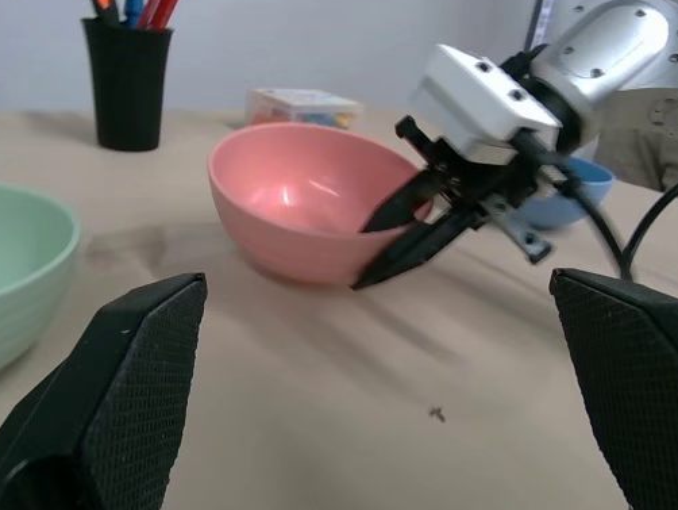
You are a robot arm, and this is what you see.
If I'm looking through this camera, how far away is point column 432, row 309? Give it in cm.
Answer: Its depth is about 32.9 centimeters.
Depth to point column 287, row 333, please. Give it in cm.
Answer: That's 28.6 centimeters.
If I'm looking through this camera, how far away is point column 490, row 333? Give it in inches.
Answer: Looks like 12.4 inches.
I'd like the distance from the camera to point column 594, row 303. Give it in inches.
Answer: Around 3.5 inches.
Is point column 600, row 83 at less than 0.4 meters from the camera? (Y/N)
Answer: Y
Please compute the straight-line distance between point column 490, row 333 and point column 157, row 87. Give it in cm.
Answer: It comes to 39.9 centimeters.
